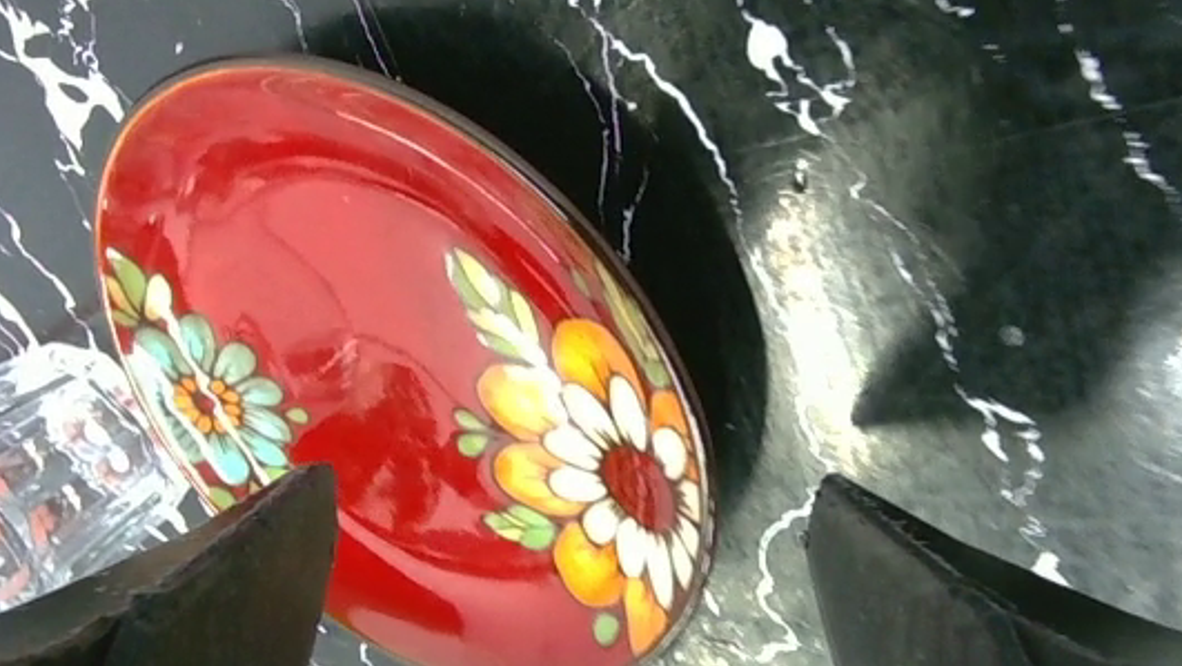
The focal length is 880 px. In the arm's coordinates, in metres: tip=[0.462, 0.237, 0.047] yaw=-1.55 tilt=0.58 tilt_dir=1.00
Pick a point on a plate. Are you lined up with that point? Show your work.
Plate: at (346, 283)
Where the gripper would land: (624, 416)
Gap right in the image ≈ -0.067 m
Gap up in the image ≈ 0.012 m
Image right, in the arm's axes = (cos(yaw), sin(yaw)) = (cos(-1.55), sin(-1.55)) = (0.021, -1.000)
Image up, in the arm's axes = (-sin(yaw), cos(yaw)) = (1.000, 0.021)
Move = gap right × image right + gap up × image up = -0.067 × (0.021, -1.000) + 0.012 × (1.000, 0.021) = (0.011, 0.067) m
New position = tip + move = (0.462, 0.237) + (0.011, 0.067) = (0.473, 0.304) m
Distance to move = √(0.011² + 0.067²) = 0.068 m
Lined up (within 0.02 m)? 0.068 ≥ 0.02, so no
